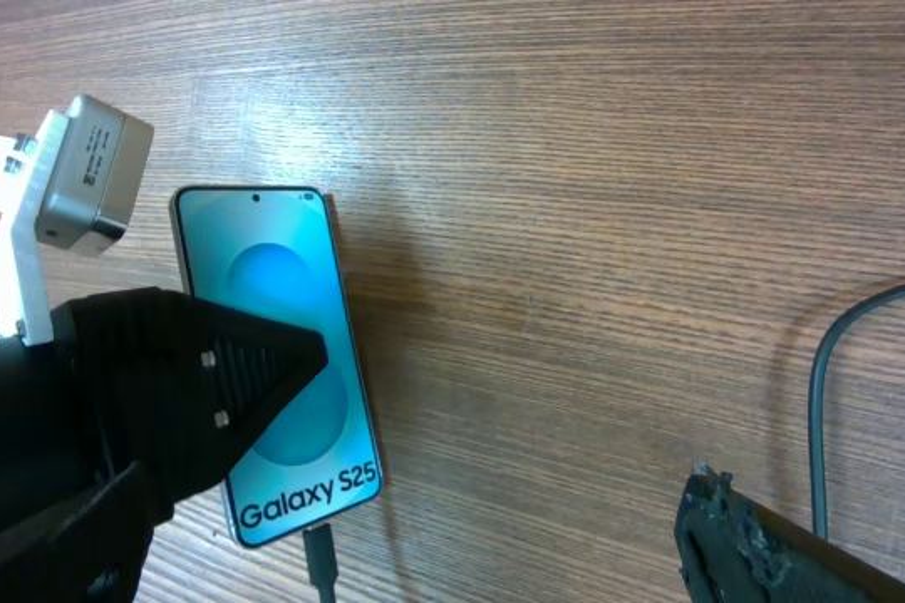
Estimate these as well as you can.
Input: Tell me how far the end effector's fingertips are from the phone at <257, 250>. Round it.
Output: roughly 15 cm
